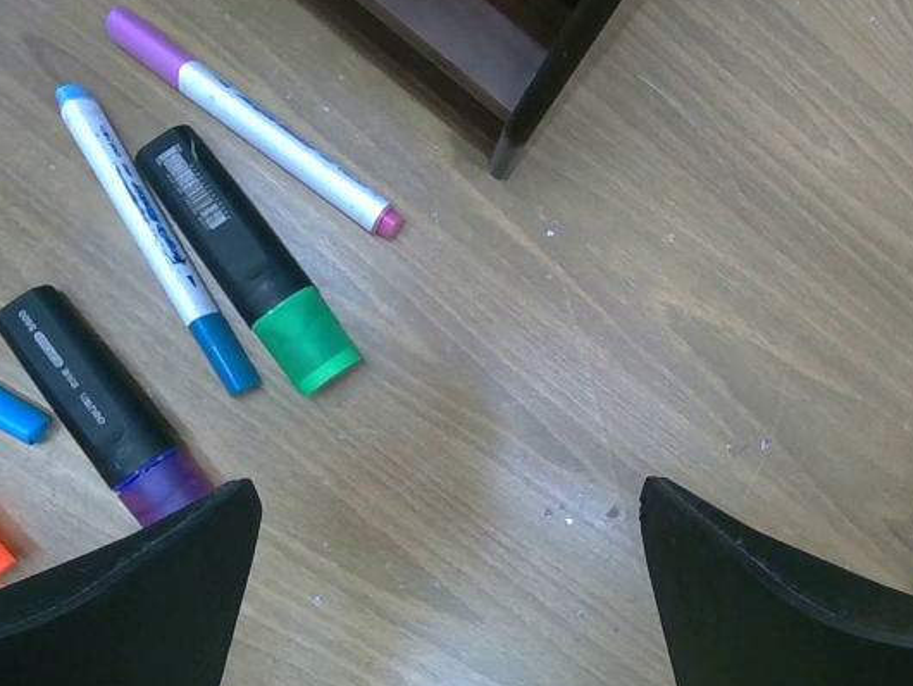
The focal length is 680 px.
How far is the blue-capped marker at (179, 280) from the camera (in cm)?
23.7
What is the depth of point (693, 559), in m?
0.112
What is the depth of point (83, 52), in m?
0.244
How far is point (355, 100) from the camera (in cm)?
25.5
